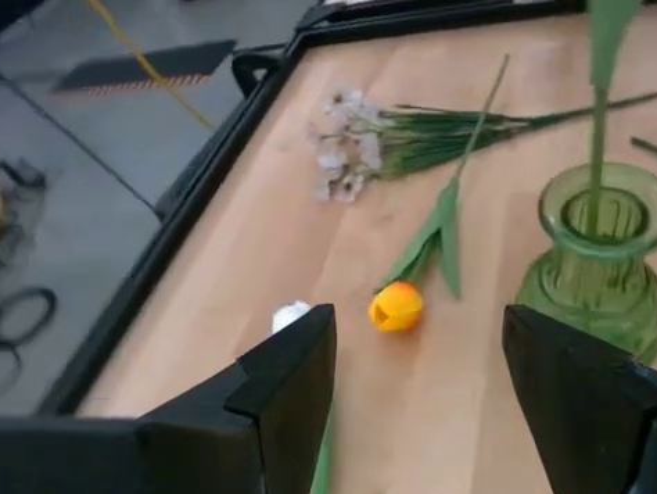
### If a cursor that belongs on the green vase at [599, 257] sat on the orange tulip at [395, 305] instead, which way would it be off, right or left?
Left.

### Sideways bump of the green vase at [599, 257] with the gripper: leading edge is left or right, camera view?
Right.

